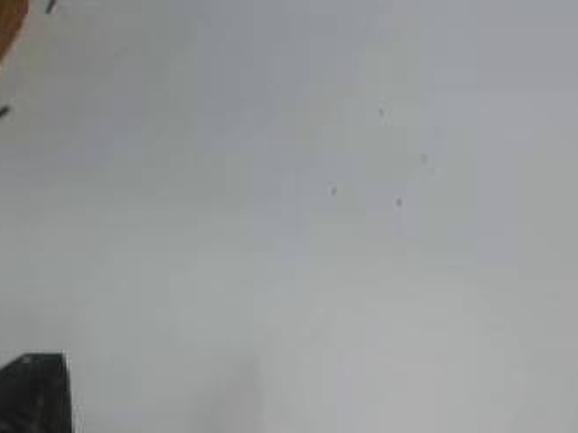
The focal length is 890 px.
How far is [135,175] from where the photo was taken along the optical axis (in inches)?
18.91

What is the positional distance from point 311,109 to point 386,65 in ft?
0.206

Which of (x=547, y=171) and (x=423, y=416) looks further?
(x=547, y=171)

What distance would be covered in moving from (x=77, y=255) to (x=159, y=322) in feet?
0.187

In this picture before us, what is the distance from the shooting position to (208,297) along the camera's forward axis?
43.1 cm

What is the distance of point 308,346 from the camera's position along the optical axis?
416 millimetres

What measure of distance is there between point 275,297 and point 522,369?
0.398ft

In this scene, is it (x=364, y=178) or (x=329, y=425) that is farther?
(x=364, y=178)

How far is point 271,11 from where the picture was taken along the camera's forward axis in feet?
1.892

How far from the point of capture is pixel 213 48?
55.1 cm

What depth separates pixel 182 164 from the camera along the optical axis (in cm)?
48.6

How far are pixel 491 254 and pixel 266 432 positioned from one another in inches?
5.85

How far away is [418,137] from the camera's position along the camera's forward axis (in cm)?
50.4

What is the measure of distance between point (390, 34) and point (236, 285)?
21.7 cm

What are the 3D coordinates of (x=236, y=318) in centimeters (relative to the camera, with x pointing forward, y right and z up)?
(42.5, -2.4, -4.8)

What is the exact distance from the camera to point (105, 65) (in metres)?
0.536

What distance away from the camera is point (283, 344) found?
41.6 centimetres

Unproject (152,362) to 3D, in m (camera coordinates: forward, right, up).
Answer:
(0.409, -0.060, -0.065)

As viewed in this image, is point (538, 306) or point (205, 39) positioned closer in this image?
point (538, 306)

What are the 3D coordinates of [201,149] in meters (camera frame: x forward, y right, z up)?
(0.494, -0.047, 0.037)

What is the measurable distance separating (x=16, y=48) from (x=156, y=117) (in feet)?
0.335
